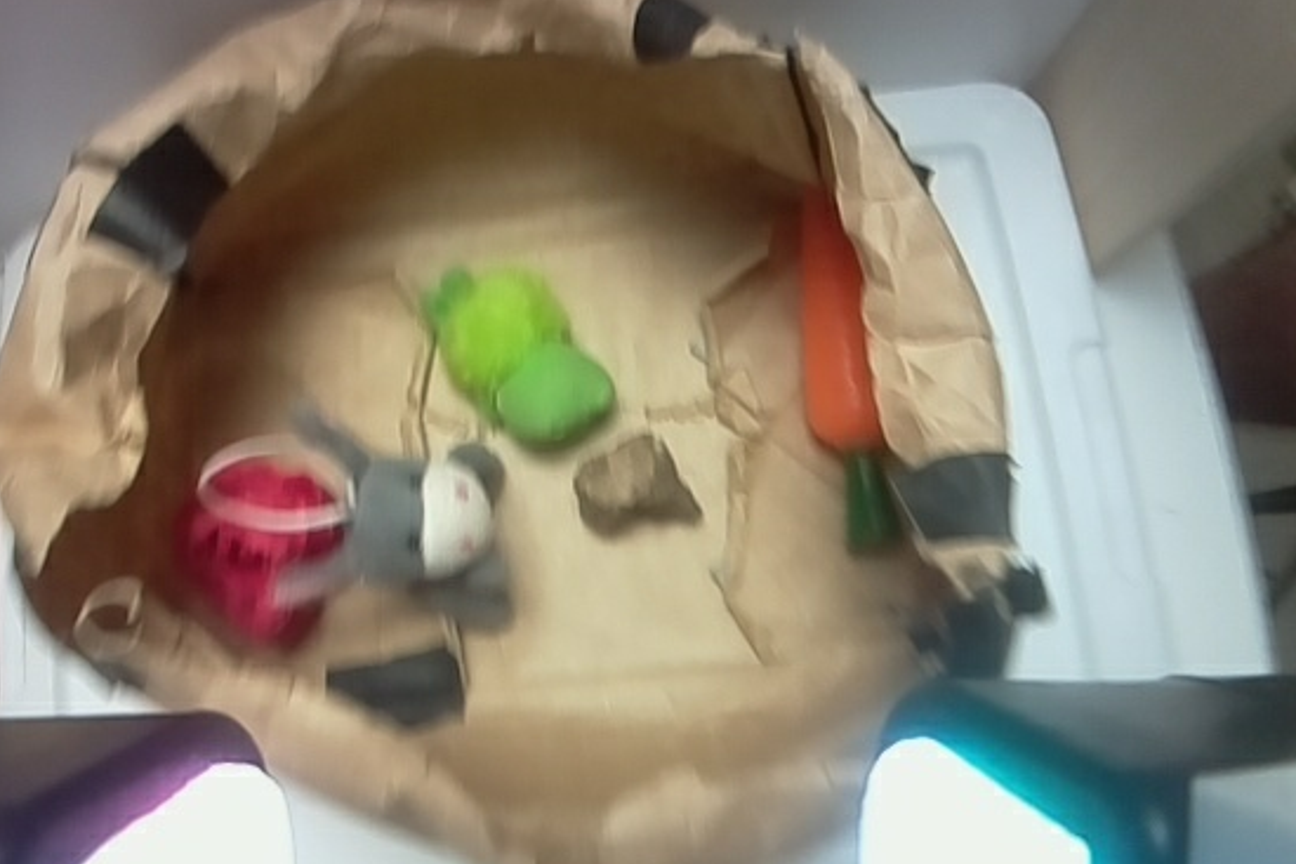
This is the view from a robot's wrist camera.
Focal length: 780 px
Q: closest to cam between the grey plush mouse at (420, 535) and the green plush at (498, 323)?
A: grey plush mouse
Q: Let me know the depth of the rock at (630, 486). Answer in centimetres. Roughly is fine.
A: 25
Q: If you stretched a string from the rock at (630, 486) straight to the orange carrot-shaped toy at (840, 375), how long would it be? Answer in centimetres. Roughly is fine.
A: 7
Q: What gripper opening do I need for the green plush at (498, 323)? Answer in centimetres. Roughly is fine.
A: 4
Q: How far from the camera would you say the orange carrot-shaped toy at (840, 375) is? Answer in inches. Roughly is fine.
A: 10
